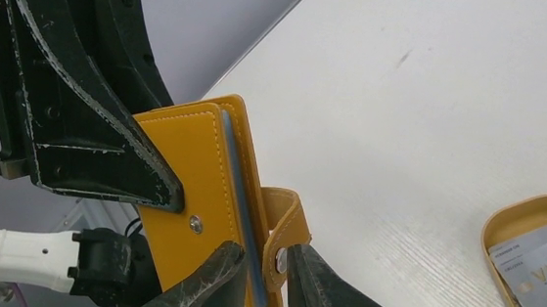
If you were aiming the camera, would you swing it left or right to put the oval tan tray seen at (542, 209) dead centre?
(a) right
(b) left
a
With pixel columns counted from the left edge, is the oval tan tray seen at (542, 209)'s column minus the centre column negative or positive?
(a) positive
(b) negative
a
